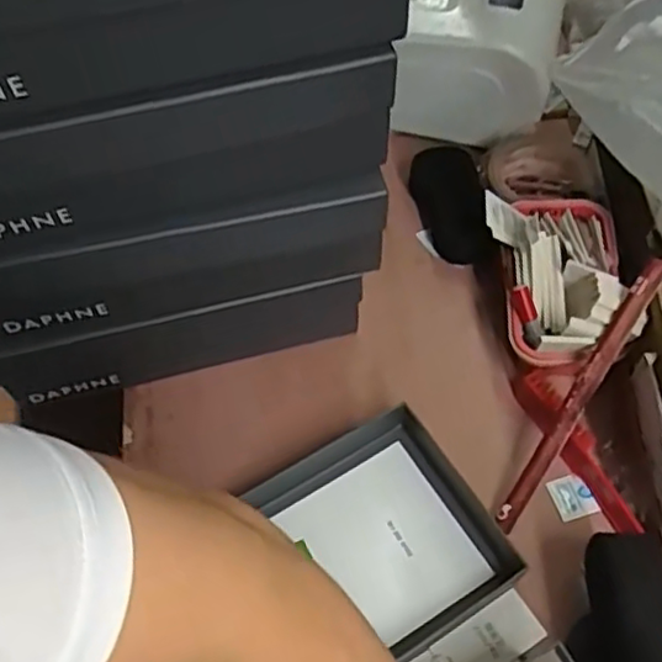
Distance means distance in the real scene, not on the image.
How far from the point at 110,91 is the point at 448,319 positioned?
0.37 m

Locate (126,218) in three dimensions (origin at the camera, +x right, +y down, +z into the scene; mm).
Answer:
(-133, -73, 507)

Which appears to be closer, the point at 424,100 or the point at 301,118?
the point at 301,118

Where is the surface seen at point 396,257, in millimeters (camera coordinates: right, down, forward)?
(62, -70, 721)

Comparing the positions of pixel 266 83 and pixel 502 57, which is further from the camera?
pixel 502 57

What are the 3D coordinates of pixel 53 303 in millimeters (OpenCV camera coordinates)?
(-196, -19, 550)

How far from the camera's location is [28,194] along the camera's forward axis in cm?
45.5

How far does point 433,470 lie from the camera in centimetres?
61.4

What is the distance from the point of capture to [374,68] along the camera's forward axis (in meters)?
0.46

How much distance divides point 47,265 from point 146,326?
10.4cm

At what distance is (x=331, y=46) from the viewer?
44.6 cm

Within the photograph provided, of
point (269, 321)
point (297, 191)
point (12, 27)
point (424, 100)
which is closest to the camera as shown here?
point (12, 27)

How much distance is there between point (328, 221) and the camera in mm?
535

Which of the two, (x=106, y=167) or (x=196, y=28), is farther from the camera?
(x=106, y=167)

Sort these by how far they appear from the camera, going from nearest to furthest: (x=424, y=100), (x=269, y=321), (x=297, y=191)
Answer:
(x=297, y=191) → (x=269, y=321) → (x=424, y=100)

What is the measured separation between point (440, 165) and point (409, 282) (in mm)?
136

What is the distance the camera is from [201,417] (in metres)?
0.68

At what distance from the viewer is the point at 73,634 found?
8.38 inches

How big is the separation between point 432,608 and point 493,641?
51 mm

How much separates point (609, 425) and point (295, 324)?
0.952ft

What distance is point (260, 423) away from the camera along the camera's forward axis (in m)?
0.68

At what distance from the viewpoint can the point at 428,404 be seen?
680 millimetres

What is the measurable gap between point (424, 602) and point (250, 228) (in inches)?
12.08
